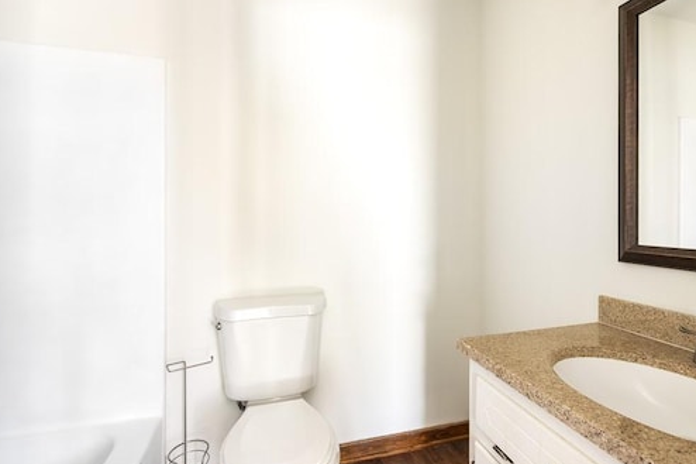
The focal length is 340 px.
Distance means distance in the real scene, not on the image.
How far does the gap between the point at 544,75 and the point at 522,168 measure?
393 millimetres

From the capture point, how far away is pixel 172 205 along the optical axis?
146 centimetres

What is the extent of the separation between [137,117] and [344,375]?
145cm

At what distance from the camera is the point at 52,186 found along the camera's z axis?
133 centimetres

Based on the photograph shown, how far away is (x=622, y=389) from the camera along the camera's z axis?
86cm

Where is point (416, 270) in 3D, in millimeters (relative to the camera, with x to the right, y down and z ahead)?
(356, 193, 1731)

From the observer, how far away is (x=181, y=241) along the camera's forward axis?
4.83 ft

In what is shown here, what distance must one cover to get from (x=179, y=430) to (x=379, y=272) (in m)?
1.10

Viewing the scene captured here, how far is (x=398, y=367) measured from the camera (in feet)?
5.67

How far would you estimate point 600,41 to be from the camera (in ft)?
3.67

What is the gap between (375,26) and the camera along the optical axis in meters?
1.63

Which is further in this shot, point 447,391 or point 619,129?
point 447,391

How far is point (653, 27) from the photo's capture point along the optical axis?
96cm

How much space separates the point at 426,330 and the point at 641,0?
1.52 metres

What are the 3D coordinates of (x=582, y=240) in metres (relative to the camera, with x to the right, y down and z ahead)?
(0.87, 0.03, 1.22)

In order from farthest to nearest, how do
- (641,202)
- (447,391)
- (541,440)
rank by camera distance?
(447,391) > (641,202) > (541,440)

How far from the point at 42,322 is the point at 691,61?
2289 millimetres

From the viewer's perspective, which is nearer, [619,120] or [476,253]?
[619,120]

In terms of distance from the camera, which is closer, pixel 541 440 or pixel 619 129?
pixel 541 440

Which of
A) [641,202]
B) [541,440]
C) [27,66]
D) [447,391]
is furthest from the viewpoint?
[447,391]

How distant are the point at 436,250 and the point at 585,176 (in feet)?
2.45

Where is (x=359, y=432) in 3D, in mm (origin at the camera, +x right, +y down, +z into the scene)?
(65, 978, 1694)

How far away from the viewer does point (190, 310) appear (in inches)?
58.6
